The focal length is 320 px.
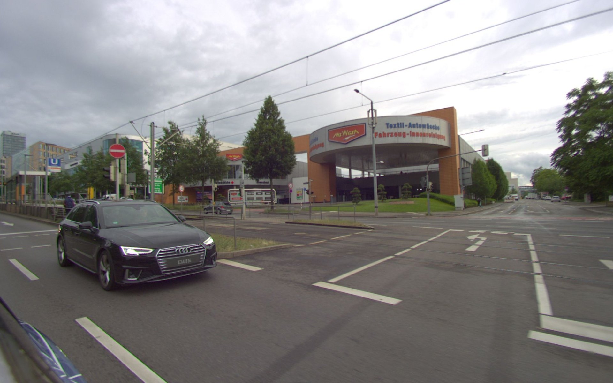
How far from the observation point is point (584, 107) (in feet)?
115

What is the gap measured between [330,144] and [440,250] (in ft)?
173

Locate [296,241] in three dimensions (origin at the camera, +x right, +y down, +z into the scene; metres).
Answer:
(-0.21, 1.81, 11.69)

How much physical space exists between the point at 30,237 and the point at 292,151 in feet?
93.6

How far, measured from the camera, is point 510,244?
34.2ft

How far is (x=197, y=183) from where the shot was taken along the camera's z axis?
47.6 metres

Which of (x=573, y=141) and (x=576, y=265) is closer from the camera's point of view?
(x=576, y=265)

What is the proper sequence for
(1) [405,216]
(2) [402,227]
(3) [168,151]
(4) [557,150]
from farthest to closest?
(3) [168,151]
(4) [557,150]
(1) [405,216]
(2) [402,227]

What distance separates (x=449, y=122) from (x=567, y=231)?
53605mm

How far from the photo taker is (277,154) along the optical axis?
38016 millimetres

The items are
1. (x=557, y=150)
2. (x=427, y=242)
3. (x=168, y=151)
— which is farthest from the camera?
(x=168, y=151)

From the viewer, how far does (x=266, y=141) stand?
38252mm

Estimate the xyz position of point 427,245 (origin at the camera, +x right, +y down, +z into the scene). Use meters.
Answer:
(4.08, 1.73, 10.37)

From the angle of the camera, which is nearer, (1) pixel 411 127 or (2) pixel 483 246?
(2) pixel 483 246

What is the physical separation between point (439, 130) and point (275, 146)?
36.6m

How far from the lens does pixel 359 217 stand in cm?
3097

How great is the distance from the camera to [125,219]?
26.0ft

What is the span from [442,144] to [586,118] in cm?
2591

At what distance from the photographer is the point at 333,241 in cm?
1164

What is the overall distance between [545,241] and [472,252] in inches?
180

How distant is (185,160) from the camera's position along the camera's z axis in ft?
160

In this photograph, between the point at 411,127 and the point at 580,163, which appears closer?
the point at 580,163

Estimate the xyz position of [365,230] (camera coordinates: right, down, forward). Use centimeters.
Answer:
(306, 187, 1540)
